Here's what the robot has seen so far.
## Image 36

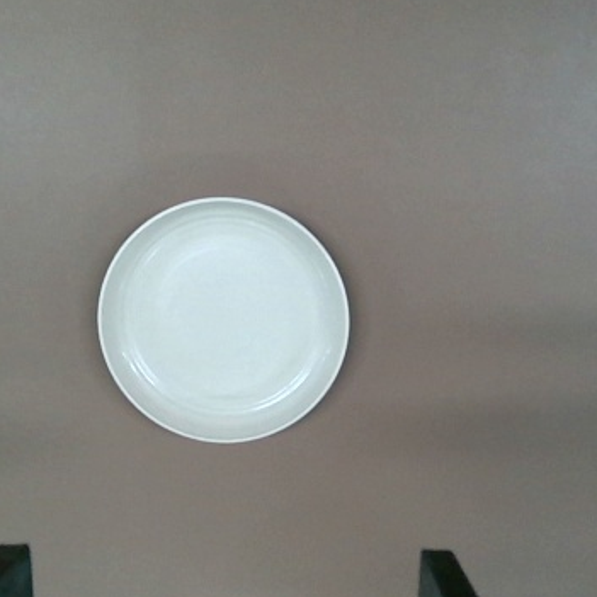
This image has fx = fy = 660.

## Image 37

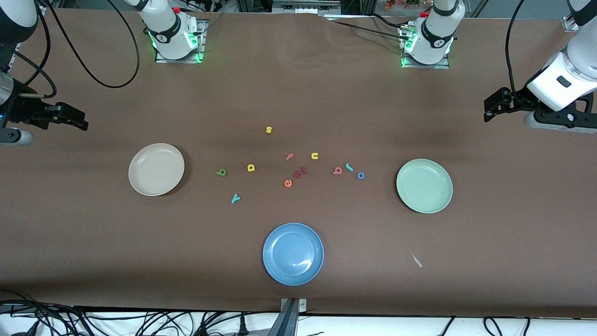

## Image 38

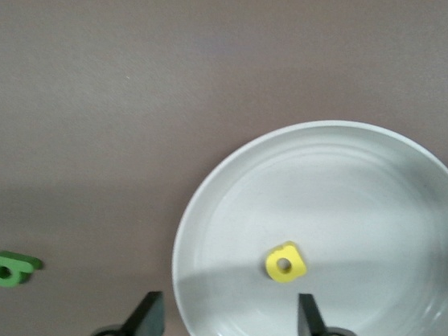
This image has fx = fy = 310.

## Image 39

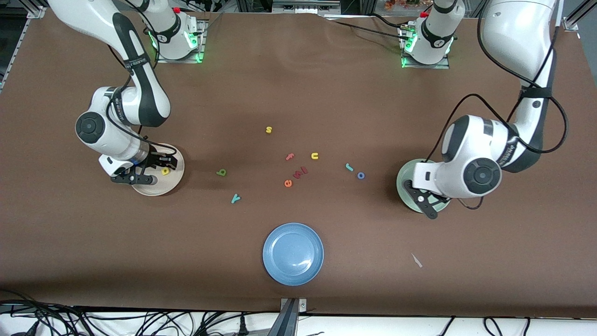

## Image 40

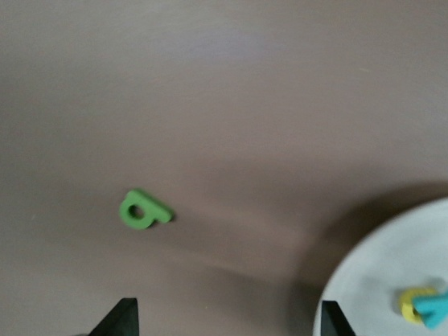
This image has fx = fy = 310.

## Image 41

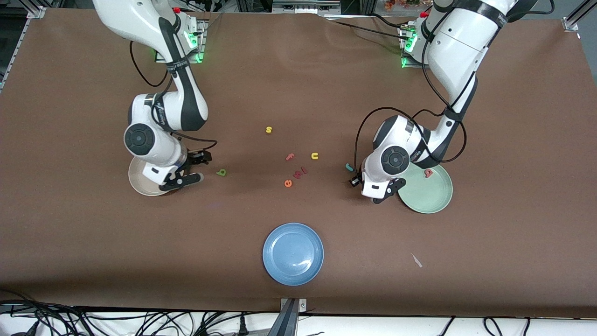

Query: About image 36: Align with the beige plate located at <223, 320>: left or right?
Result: left
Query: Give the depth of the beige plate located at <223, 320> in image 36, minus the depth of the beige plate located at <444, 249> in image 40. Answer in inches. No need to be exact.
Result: 13 in
